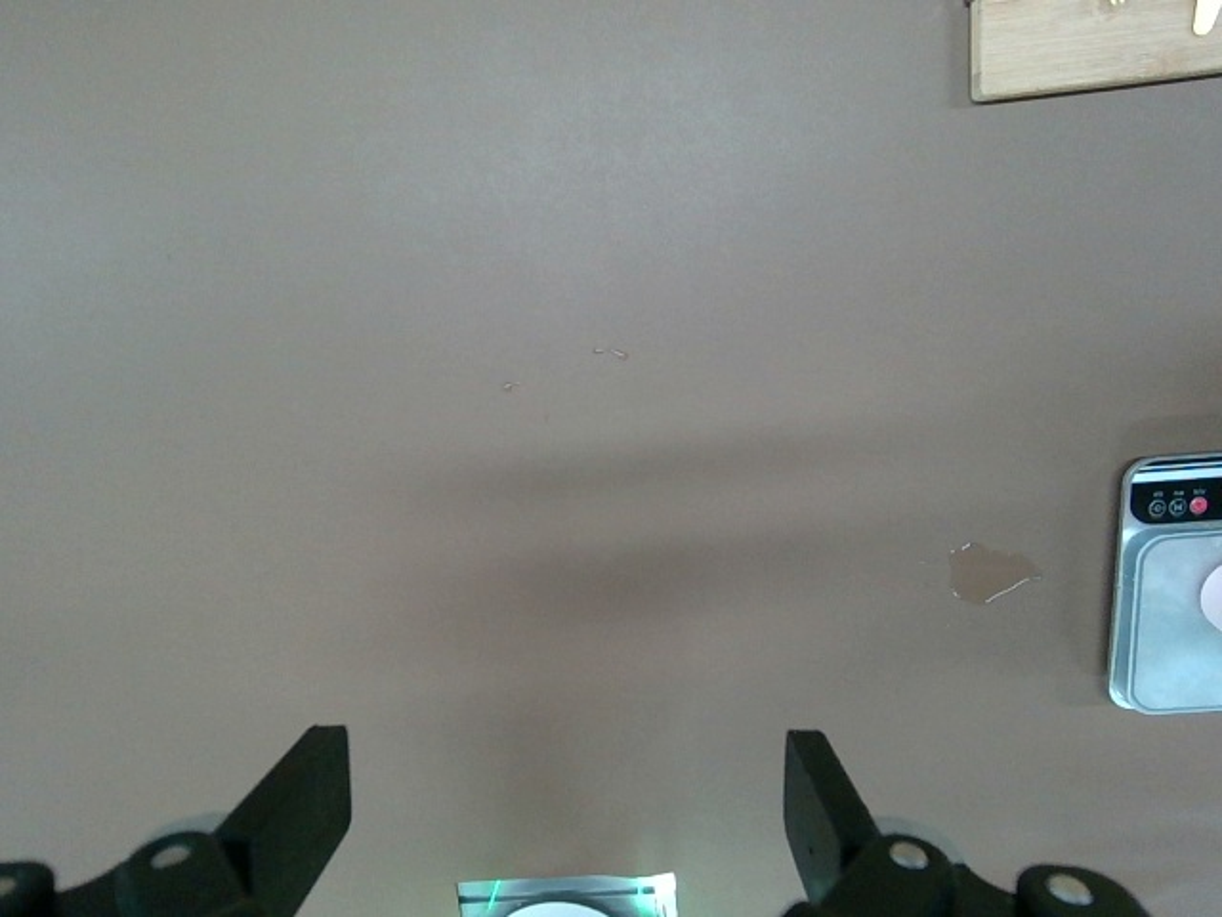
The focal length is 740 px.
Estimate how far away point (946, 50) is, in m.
0.484
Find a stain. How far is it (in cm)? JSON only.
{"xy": [986, 574], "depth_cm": 57.2}
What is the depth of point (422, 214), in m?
0.520
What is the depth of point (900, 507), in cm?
56.2
